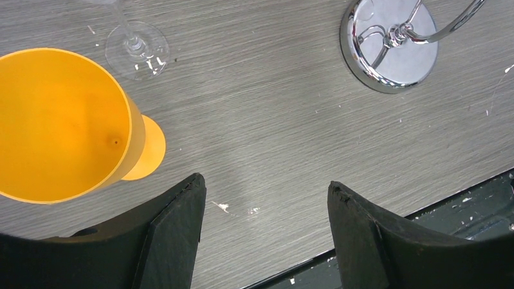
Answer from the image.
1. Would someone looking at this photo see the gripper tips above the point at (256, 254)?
Yes.
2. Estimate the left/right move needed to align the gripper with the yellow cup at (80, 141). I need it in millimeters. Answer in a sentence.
The left/right displacement of the yellow cup at (80, 141) relative to the tool tip is 156 mm left.
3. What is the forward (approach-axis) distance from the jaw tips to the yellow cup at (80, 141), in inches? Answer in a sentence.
The approach depth from the fingertips to the yellow cup at (80, 141) is about 2.8 in.
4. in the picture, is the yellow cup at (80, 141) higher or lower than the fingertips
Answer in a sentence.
In the picture, the yellow cup at (80, 141) appears higher than the fingertips.
